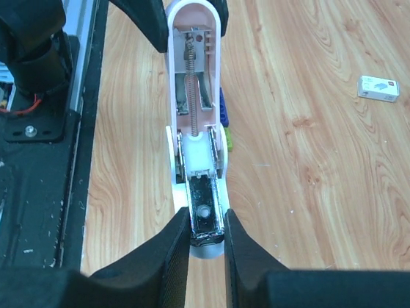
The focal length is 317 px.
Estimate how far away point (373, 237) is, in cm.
36.5
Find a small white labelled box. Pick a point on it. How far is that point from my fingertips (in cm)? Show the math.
Where the fingertips would meet: at (208, 216), depth ~ 14.9 cm
Small white labelled box: at (378, 87), depth ~ 47.1 cm
Ahead = object depth - fingertip depth = 47.1 - 14.9 = 32.2 cm
Right of the fingertips ~ 24.3 cm
Down from the fingertips ~ -14.9 cm
Straight-line distance = sqrt(ahead**2 + right**2 + down**2) = sqrt(32.2**2 + 24.3**2 + (-14.9)**2) = 43.0 cm
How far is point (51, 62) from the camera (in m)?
0.390
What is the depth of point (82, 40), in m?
0.499
